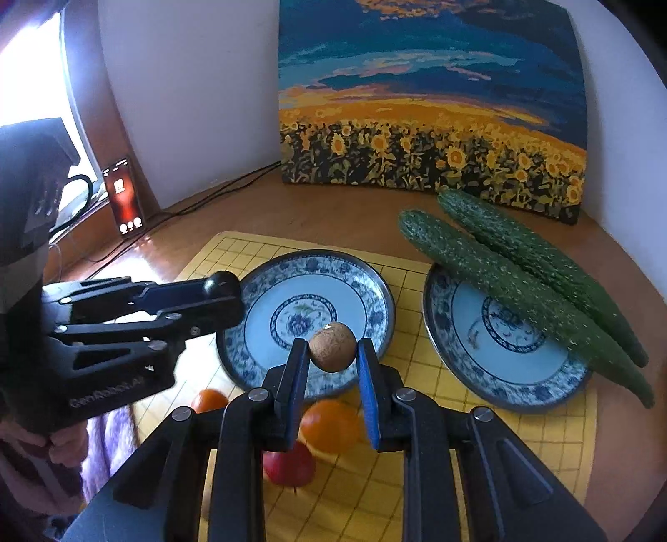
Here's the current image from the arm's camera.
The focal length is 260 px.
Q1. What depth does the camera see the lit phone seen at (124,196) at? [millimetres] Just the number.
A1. 361

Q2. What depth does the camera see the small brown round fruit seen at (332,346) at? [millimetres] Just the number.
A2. 109

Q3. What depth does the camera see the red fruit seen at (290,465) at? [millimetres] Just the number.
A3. 114

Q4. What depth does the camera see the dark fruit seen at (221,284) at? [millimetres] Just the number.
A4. 145

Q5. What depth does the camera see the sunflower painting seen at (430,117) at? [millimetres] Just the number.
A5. 278

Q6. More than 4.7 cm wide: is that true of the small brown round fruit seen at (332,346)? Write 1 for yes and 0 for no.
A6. 0

